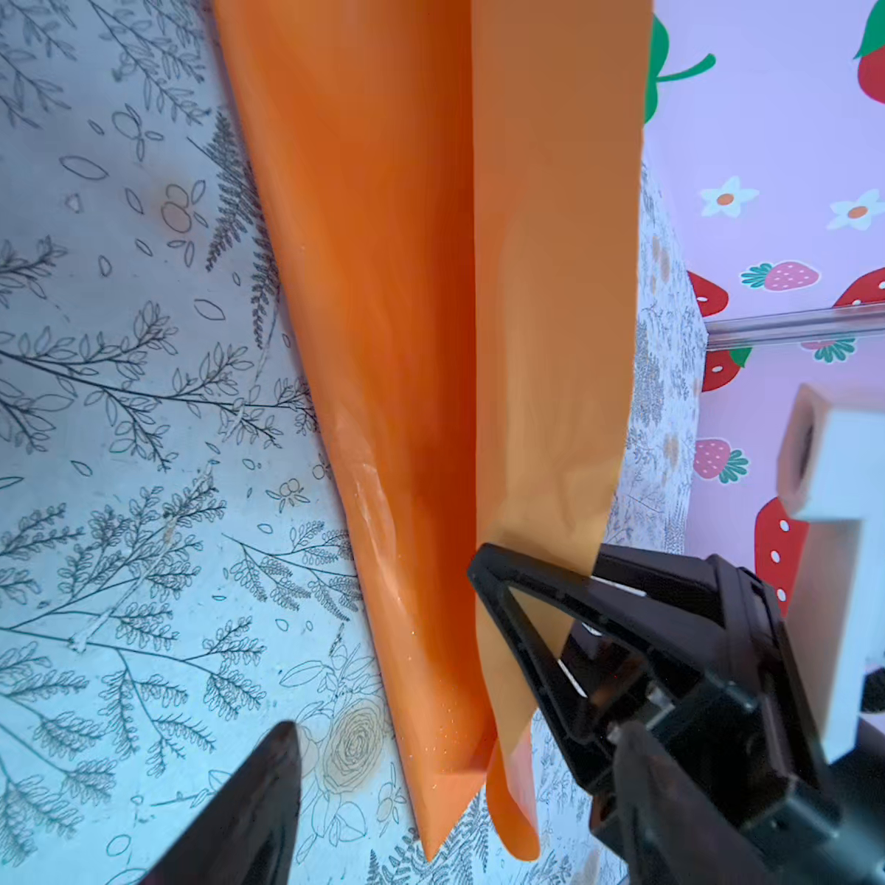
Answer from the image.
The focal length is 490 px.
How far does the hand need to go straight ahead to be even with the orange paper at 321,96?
roughly 156 mm
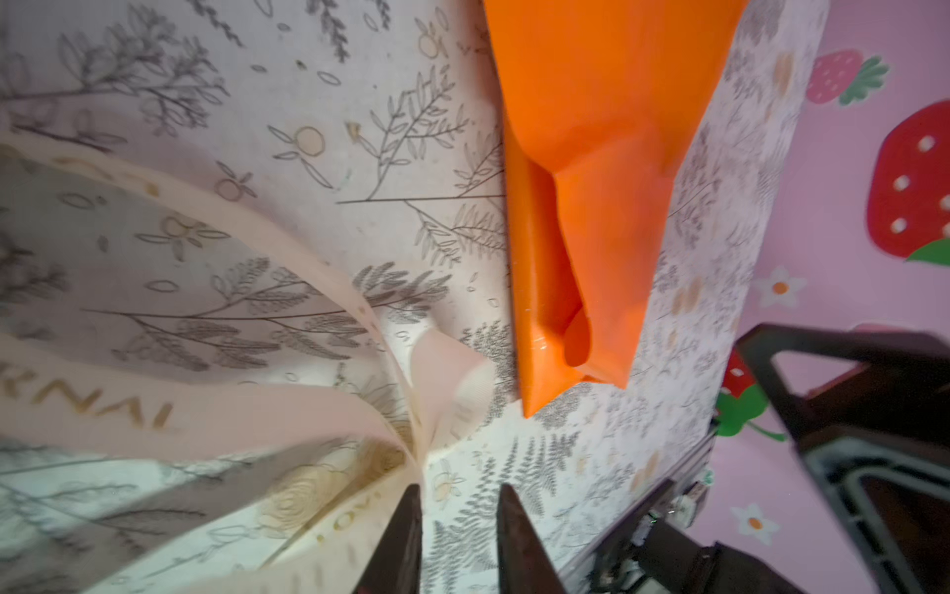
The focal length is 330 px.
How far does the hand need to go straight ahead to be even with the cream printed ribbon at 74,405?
roughly 6 mm
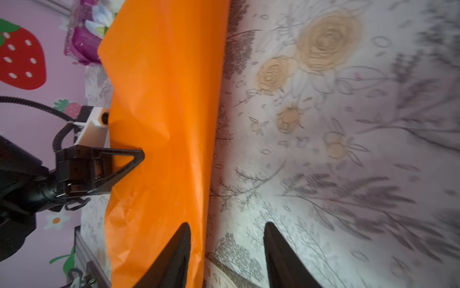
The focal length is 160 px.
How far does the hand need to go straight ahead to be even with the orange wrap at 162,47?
roughly 119 mm
